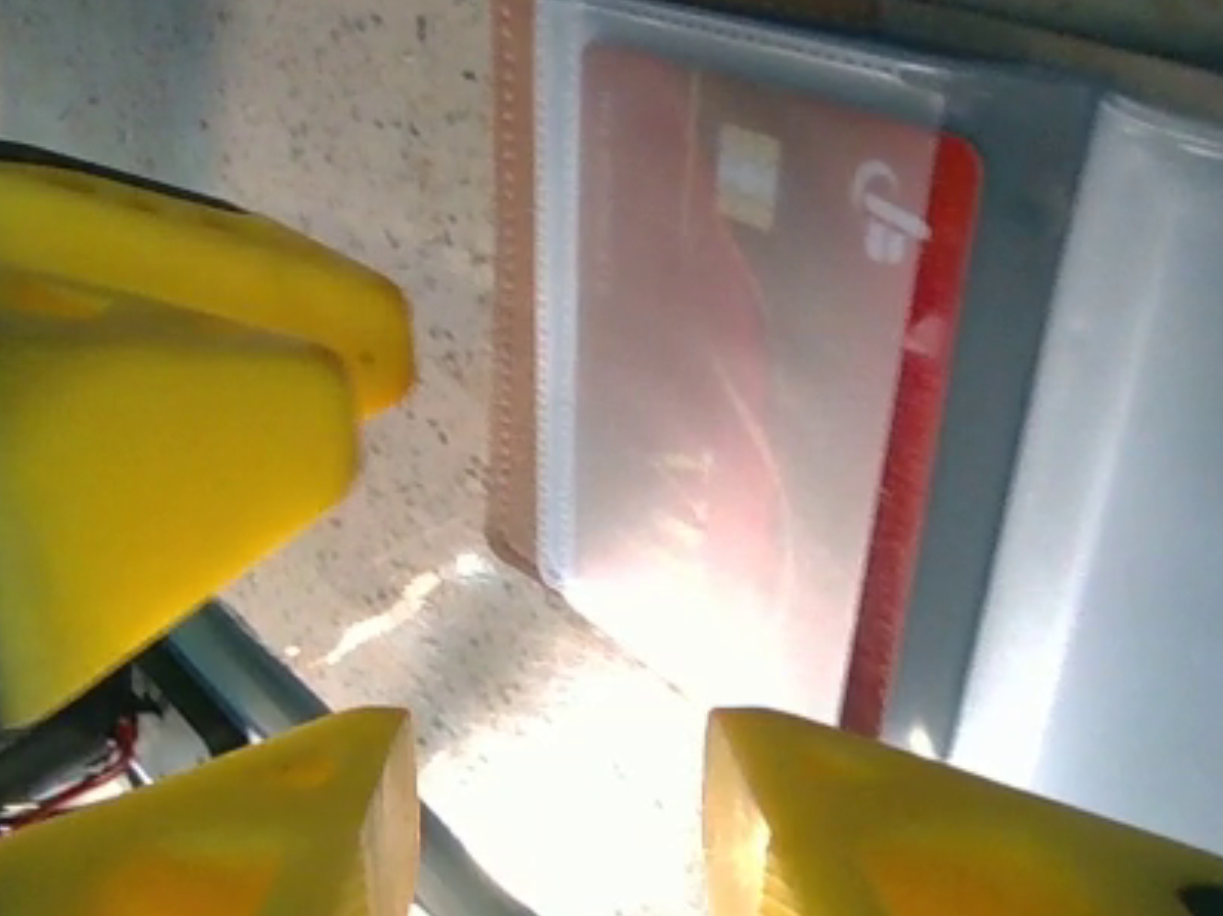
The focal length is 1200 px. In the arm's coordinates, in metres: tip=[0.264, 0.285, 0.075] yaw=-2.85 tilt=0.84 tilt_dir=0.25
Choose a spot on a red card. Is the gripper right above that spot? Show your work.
Red card: at (737, 344)
Where the gripper would land: (948, 498)
Error right in the image: about -0.029 m
Error up in the image: about 0.009 m
Image right, in the arm's axes = (cos(yaw), sin(yaw)) = (cos(-2.85), sin(-2.85)) = (-0.958, -0.287)
Image up, in the arm's axes = (-sin(yaw), cos(yaw)) = (0.287, -0.958)
Move = error right * image right + error up * image up = -0.029 * (-0.958, -0.287) + 0.009 * (0.287, -0.958) = (0.030, 0.000) m
New position = tip + move = (0.264, 0.285) + (0.030, 0.000) = (0.294, 0.285) m
Length of the move = sqrt(0.030^2 + 0.000^2) = 0.030 m
Lined up (within 0.02 m)? 0.030 >= 0.02, so no
